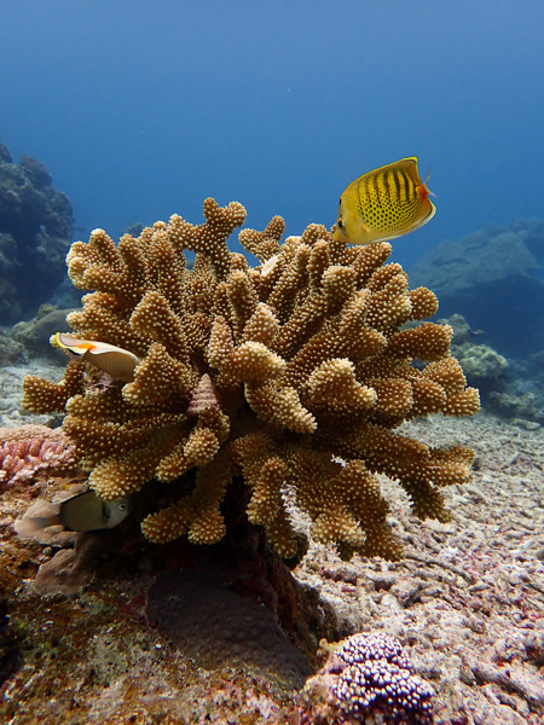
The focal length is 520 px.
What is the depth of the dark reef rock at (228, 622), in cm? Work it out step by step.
Endpoints: (150, 588), (307, 678)
Actual size ≈ 12.9 cm
Apparent size = √((307 − 150)² + (678 − 588)²) = 181 px
Distance from the camera = focal length × actual size / apparent size = 520 × 12.9 / 181 = 37.1 cm
